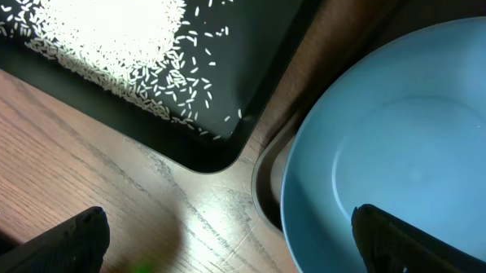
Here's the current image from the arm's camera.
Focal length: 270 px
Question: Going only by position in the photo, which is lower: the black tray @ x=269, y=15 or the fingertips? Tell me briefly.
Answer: The fingertips are lower in the photo.

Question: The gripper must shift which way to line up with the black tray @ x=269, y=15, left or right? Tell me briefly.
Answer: From what I can see, right.

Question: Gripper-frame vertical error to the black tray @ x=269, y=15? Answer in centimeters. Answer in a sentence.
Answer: Nudge it 6.1 cm up.

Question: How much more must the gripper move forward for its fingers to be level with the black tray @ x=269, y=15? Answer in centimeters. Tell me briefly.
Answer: 12.9 cm from the fingertips.

